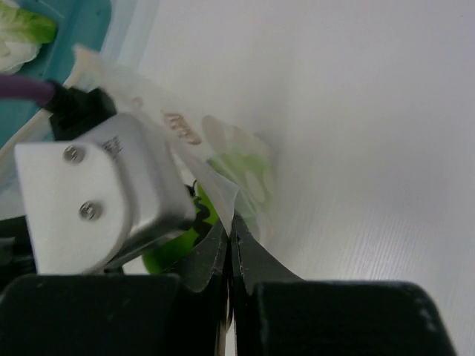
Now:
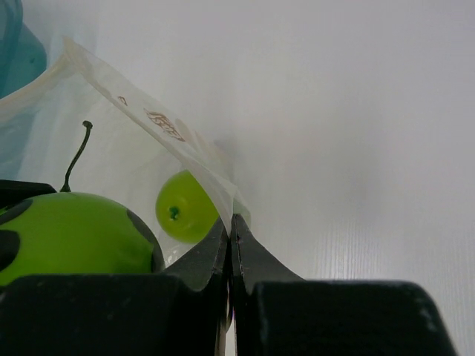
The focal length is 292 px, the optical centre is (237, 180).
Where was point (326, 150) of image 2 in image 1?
[377, 160]
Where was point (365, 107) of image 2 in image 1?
[434, 120]
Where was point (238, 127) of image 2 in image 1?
[288, 116]
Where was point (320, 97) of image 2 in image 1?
[384, 99]
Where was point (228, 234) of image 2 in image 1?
on the gripper
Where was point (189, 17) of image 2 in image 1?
out of view
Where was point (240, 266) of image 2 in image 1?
on the gripper
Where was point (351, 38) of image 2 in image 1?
[440, 34]
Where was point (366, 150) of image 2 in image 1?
[421, 168]
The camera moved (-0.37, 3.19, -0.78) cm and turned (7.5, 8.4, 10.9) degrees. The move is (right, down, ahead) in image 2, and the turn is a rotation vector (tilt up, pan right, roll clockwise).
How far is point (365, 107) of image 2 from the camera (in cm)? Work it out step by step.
In image 1: (434, 120)
Lens distortion: small
With the camera's turn undone = (434, 120) rotated by (-7.5, -8.4, -10.9) degrees = (364, 133)
Shift in y = 133 - 107 = 26 px
Pixels from centre = 133 - 180 = -47 px
Depth = (focal length · move down - pixels from centre · move ahead) / shift = (292 · 3.19 - (-47) · (-0.78)) / 26 = (931.48 - 36.66) / 26 = 894.82 / 26 = 34.4 cm
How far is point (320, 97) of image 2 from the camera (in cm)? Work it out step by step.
In image 1: (384, 99)
Lens distortion: small
With the camera's turn undone = (384, 99) rotated by (-7.5, -8.4, -10.9) degrees = (318, 122)
Shift in y = 122 - 97 = 25 px
Pixels from centre = 122 - 180 = -58 px
Depth = (focal length · move down - pixels from centre · move ahead) / shift = (292 · 3.19 - (-58) · (-0.78)) / 25 = (931.48 - 45.24) / 25 = 886.24 / 25 = 35.4 cm
